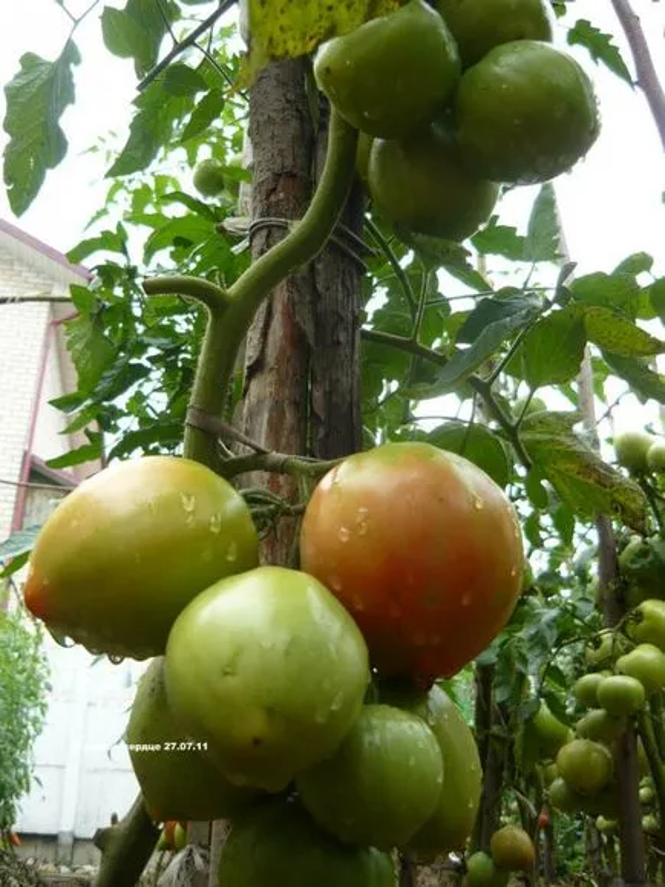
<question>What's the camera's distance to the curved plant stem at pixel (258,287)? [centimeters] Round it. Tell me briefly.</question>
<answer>The distance between the lens and the curved plant stem at pixel (258,287) is 59 cm.</answer>
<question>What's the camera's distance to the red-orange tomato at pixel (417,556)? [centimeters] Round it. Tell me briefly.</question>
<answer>The distance between the lens and the red-orange tomato at pixel (417,556) is 50 cm.</answer>
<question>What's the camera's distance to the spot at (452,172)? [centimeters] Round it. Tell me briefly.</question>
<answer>The distance between the lens and the spot at (452,172) is 60 cm.</answer>
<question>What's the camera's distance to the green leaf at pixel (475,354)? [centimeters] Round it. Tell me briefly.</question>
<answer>The distance between the lens and the green leaf at pixel (475,354) is 60 cm.</answer>
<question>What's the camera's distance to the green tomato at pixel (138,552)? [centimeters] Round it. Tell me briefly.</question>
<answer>The distance between the lens and the green tomato at pixel (138,552) is 50 cm.</answer>
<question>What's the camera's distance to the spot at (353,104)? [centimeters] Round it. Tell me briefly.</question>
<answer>The distance between the lens and the spot at (353,104) is 57 cm.</answer>
